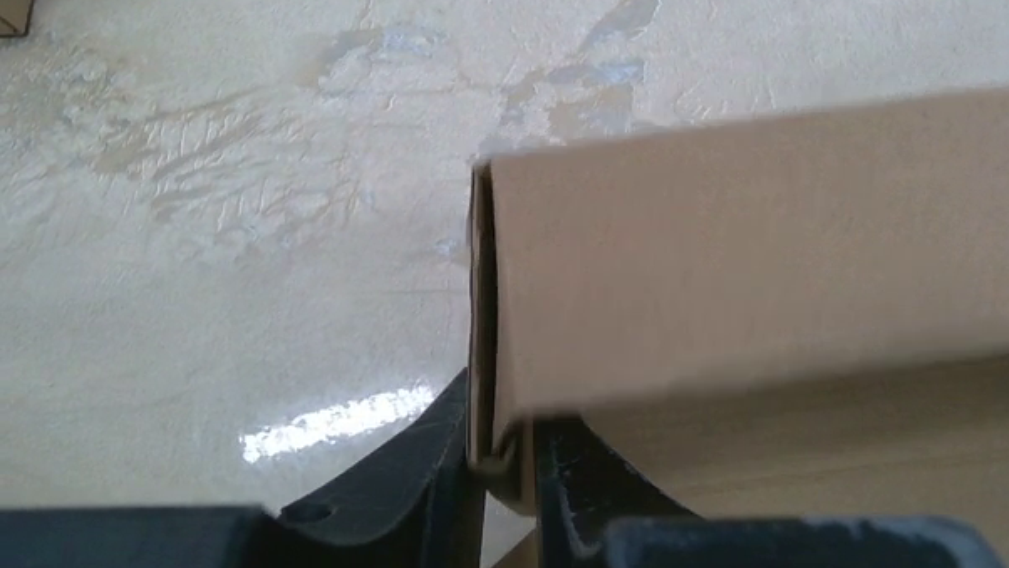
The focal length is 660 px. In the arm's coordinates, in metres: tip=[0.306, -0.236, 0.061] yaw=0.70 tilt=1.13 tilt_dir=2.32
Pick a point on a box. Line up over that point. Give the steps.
Box: at (807, 314)
Where the gripper would land: (511, 386)
Error right in the picture ≈ 0.050 m
Error up in the picture ≈ 0.004 m
Picture right, in the arm's axes = (cos(yaw), sin(yaw)) = (cos(0.70), sin(0.70)) = (0.765, 0.644)
Picture up, in the arm's axes = (-sin(yaw), cos(yaw)) = (-0.644, 0.765)
Move = error right × picture right + error up × picture up = 0.050 × (0.765, 0.644) + 0.004 × (-0.644, 0.765) = (0.036, 0.035) m
Goal = tip + move = (0.306, -0.236) + (0.036, 0.035) = (0.342, -0.201) m
Length of the move = √(0.036² + 0.035²) = 0.050 m
Already lined up (within 0.02 m)? 0.050 ≥ 0.02, so no
